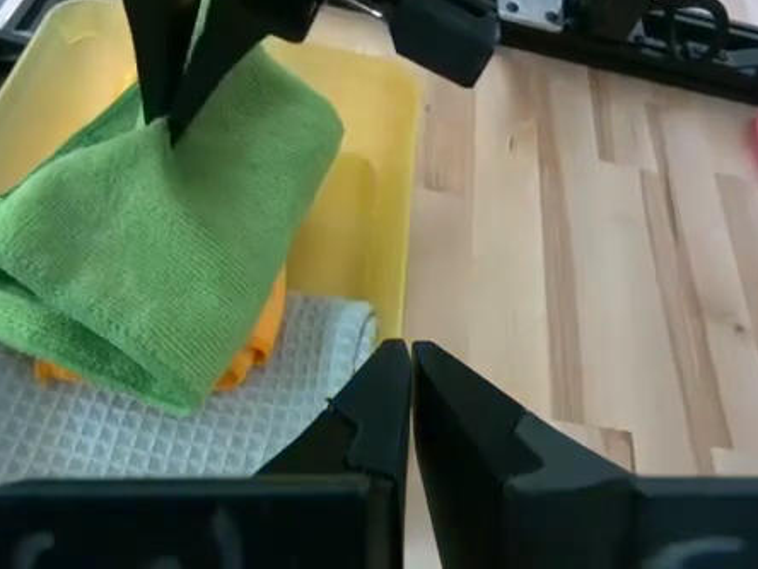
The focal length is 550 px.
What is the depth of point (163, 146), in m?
0.208
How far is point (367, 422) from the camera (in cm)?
7.0
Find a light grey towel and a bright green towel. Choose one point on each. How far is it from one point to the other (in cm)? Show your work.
Light grey towel: at (65, 416), depth ≈ 21.8 cm
Bright green towel: at (166, 246), depth ≈ 19.7 cm
Gap across the image ≈ 8.2 cm
Depth gap = 21.8 - 19.7 = 2.1 cm
Straight-line distance = sqrt(gap across the image^2 + depth gap^2) = sqrt(8.2^2 + 2.1^2) = 8.5 cm
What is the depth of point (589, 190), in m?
0.357
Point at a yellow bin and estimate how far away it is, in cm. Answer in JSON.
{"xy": [381, 158], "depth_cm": 33.0}
